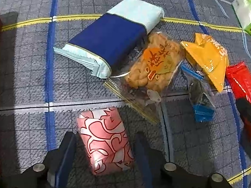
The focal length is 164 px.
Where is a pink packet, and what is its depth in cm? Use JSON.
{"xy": [105, 141], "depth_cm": 11.1}
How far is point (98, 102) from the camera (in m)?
0.146
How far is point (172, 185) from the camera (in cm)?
6.2
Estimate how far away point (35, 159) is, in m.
0.122
